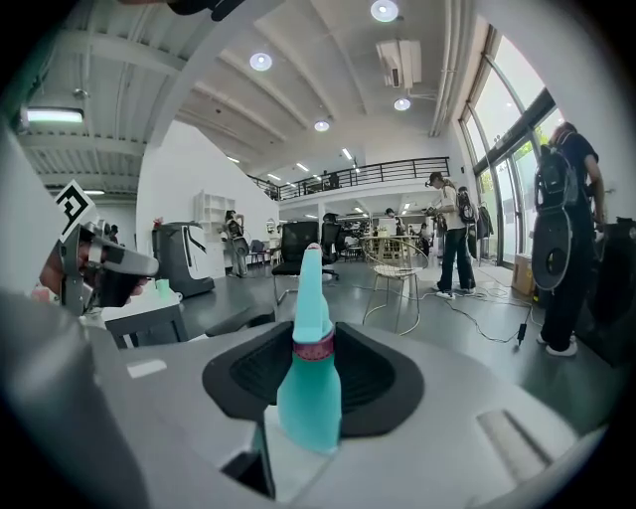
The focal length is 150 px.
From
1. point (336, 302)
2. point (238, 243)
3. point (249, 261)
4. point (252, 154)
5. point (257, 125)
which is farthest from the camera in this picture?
point (252, 154)

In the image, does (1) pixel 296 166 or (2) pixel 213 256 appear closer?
(2) pixel 213 256

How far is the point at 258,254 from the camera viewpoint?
3.991 m

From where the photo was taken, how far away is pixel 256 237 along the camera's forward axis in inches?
167.29

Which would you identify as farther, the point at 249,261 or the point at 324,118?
the point at 324,118

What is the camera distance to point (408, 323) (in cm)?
107.0

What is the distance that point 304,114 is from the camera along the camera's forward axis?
15.430 feet

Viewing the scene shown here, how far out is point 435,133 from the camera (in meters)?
3.584

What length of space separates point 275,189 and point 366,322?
711.4 cm

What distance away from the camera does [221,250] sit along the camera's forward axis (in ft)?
9.272

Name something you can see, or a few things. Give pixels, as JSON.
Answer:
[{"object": "teal spray bottle", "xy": [310, 393]}]

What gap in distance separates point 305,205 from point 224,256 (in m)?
4.032

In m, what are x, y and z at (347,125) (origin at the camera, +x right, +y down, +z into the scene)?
(1.272, -4.914, 4.944)

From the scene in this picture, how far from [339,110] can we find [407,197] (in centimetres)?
416.8

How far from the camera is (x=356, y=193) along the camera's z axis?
5119 mm

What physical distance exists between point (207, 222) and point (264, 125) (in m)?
4.694

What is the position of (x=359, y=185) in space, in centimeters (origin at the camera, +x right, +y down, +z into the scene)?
(154.6, -224.0, 496.2)

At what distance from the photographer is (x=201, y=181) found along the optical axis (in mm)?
2730
